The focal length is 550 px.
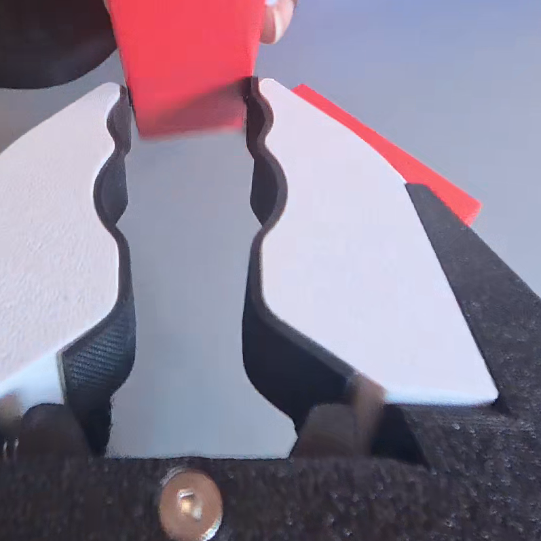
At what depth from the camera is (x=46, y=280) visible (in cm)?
7.6

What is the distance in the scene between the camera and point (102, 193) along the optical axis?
0.091m

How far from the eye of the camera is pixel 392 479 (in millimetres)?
61

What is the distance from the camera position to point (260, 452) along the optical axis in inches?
7.40

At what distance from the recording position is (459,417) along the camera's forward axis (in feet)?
0.232

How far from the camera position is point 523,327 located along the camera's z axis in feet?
0.262

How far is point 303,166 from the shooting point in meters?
0.098

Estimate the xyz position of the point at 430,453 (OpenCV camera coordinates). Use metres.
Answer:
(0.015, 0.017, 0.067)

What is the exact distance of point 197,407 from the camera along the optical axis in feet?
0.630

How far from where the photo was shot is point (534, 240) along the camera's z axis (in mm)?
228
